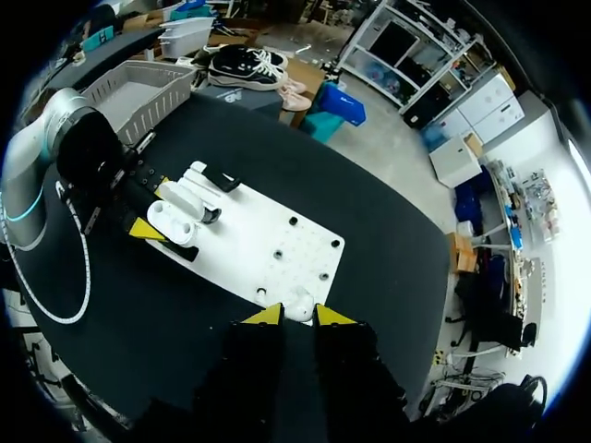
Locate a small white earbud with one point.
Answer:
(297,301)

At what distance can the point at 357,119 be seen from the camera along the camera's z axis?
3.801ft

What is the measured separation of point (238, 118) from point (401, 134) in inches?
97.06

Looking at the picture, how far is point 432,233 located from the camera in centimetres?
45.9

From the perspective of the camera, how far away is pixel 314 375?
259mm

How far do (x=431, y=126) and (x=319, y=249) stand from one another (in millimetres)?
3100

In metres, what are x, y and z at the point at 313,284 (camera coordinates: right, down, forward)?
(0.022, 0.083, 0.296)

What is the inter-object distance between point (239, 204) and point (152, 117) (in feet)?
0.90

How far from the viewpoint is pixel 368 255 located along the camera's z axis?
0.36 meters

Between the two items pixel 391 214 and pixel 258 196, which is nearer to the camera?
pixel 258 196

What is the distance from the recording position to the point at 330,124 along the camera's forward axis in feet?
3.66

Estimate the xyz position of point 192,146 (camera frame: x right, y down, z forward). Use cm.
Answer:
(-20.0, -16.0, 30.0)

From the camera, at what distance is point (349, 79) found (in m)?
2.13

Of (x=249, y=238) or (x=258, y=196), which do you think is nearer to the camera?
(x=249, y=238)

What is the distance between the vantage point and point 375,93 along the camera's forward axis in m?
2.25

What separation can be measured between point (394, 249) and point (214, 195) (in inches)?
14.49

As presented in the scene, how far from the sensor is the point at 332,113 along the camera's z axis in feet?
3.73
